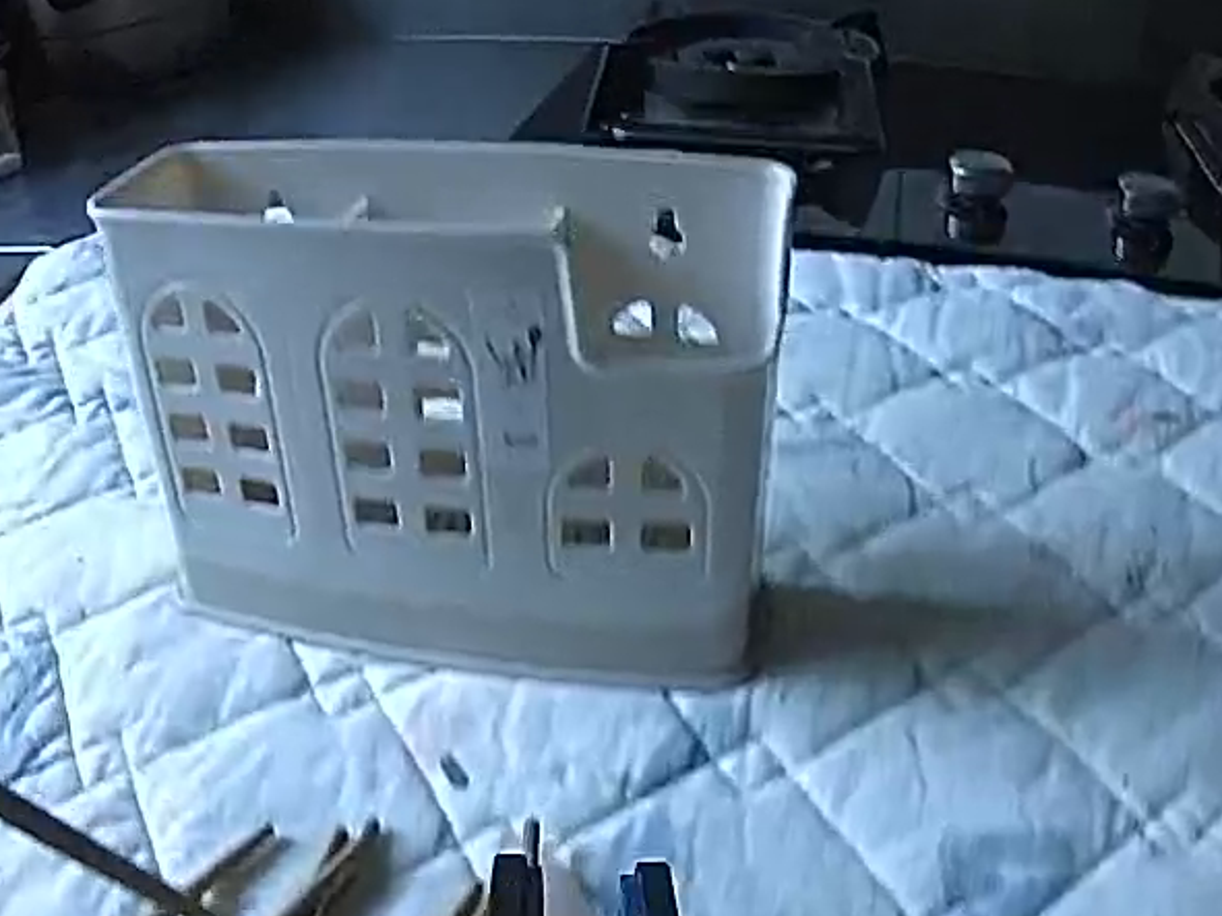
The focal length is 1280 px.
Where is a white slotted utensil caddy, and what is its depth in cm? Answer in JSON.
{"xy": [466, 435], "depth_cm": 33.9}
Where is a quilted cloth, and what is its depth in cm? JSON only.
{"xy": [1086, 828], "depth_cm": 32.5}
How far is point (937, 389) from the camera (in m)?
0.511
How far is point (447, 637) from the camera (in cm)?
38.5
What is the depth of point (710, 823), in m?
0.335
